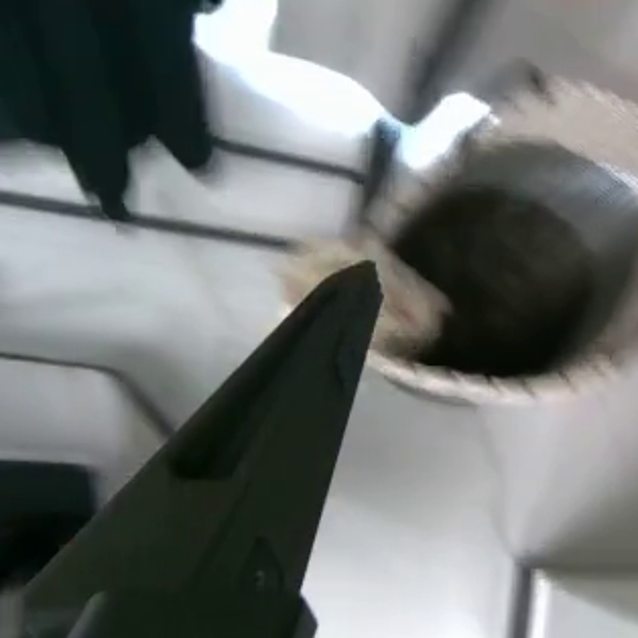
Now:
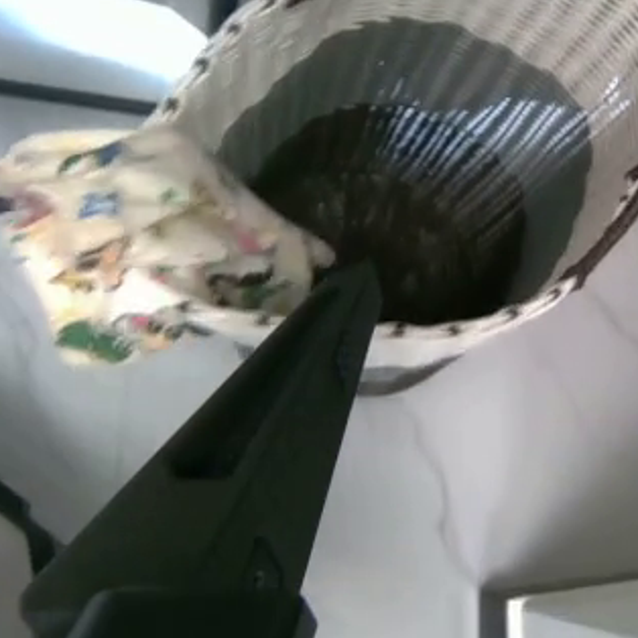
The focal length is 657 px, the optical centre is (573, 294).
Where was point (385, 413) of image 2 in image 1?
[463, 420]
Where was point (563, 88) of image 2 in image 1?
[633, 193]
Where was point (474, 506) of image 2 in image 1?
[522, 498]
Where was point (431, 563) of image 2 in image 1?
[484, 537]
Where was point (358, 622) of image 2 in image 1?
[426, 571]
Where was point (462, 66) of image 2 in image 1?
[558, 168]
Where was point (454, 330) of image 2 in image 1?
[528, 387]
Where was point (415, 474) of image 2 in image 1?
[481, 466]
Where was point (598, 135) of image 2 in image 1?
out of view
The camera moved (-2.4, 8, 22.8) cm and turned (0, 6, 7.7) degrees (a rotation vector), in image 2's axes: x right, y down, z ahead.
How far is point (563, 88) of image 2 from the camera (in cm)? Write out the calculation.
In image 1: (633, 193)
Lens distortion: small
Without the rotation = (633, 193) rotated by (0, -6, -7.7) degrees = (550, 191)
Parallax in y = 191 − 88 = 103 px
Pixels from centre = 191 − 294 = -103 px
Depth = (focal length × move down − pixels from centre × move ahead) ÷ parallax = (657 × 8 − (-103) × 22.8) ÷ 103 = (5256 − (-2348.4)) ÷ 103 = 7604.4 ÷ 103 = 73.8 cm
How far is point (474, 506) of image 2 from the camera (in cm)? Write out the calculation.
In image 1: (522, 498)
Lens distortion: small
Without the rotation = (522, 498) rotated by (0, -6, -7.7) degrees = (481, 510)
Parallax in x = 481 − 474 = 7 px, too small to triangulate
Estimated depth ≈ 86.5 cm
